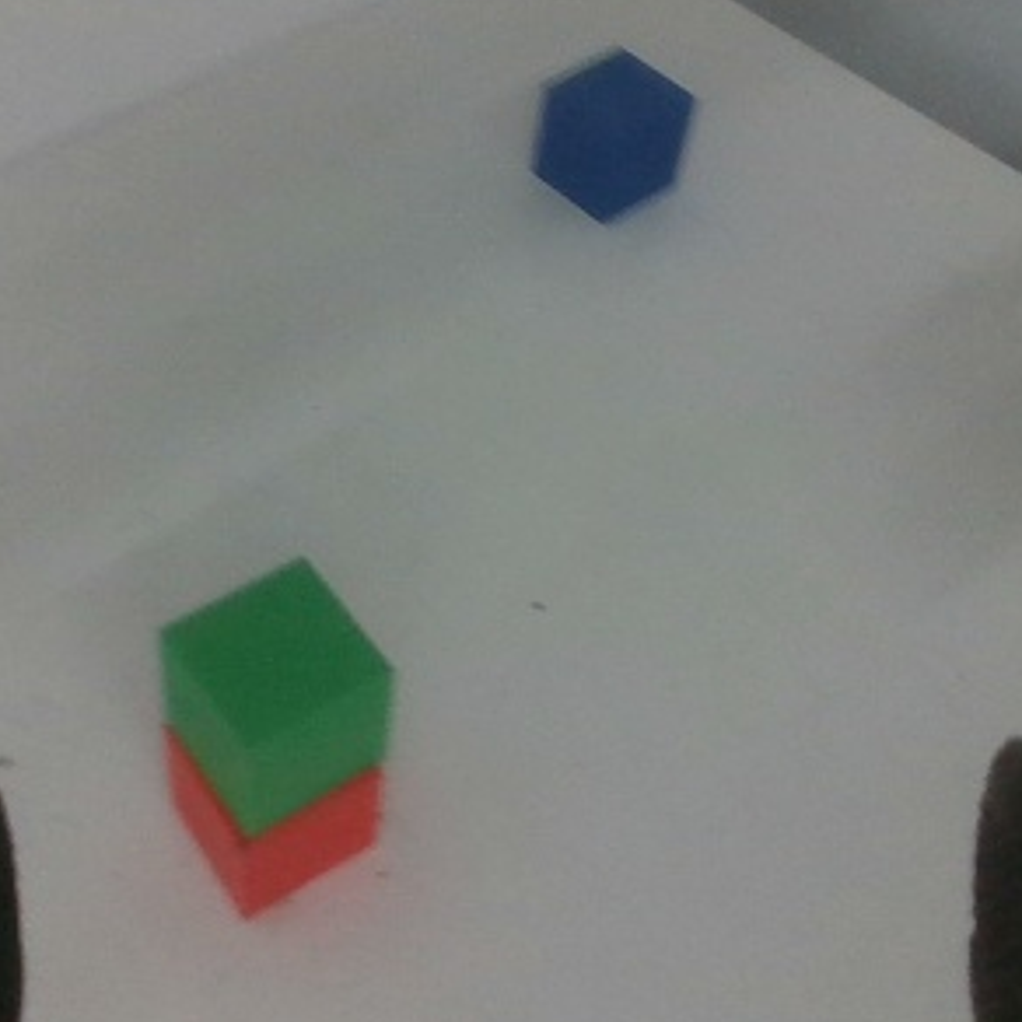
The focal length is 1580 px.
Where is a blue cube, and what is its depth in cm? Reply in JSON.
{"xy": [617, 106], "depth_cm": 71.2}
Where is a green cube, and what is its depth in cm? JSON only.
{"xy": [281, 677], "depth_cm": 44.1}
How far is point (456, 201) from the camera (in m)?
0.756
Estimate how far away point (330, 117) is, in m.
0.796
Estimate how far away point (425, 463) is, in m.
0.648
